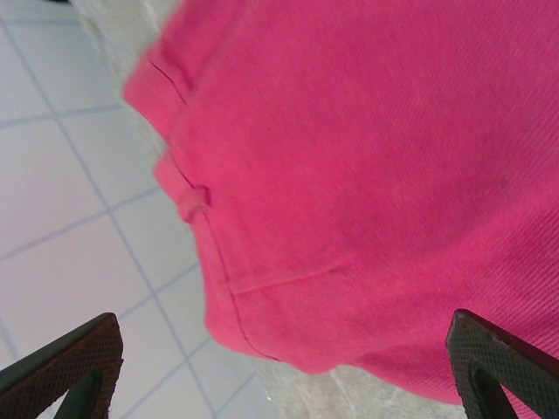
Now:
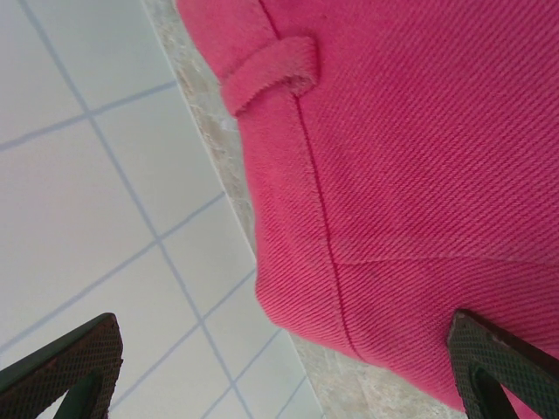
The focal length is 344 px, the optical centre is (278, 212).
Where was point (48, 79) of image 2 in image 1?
[85, 191]
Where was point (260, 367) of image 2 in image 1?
[239, 403]
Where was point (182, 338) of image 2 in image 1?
[171, 371]
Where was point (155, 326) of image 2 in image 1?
[151, 360]
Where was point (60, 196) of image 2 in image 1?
[88, 264]
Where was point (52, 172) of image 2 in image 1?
[84, 248]
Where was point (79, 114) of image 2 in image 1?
[102, 210]
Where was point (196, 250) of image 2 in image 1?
[183, 301]
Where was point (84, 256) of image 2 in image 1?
[101, 305]
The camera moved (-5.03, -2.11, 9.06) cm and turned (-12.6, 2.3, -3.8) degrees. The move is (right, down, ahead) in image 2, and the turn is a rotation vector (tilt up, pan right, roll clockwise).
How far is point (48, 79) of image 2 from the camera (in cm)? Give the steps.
In image 1: (85, 191)
Lens distortion: small
Corrected for the turn = (85, 191) rotated by (12.6, -2.3, 3.8) degrees = (62, 97)
Shift in y = 97 - 79 = 18 px
Pixels from centre = 97 - 212 = -115 px
Depth = (focal length * move down - pixels from centre * move ahead) / shift = (344 * (-2.11) - (-115) * 9.06) / 18 = (-725.84 - (-1041.9)) / 18 = 316.06 / 18 = 17.6 cm
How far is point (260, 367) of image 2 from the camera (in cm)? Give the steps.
In image 1: (239, 403)
Lens distortion: small
Corrected for the turn = (239, 403) rotated by (12.6, -2.3, 3.8) degrees = (220, 311)
Shift in y = 311 - 367 = -56 px
Pixels from centre = 311 - 212 = 99 px
Depth = (focal length * move down - pixels from centre * move ahead) / shift = (344 * (-2.11) - 99 * 9.06) / (-56) = (-725.84 - 896.94) / (-56) = -1622.78 / (-56) = 29.0 cm
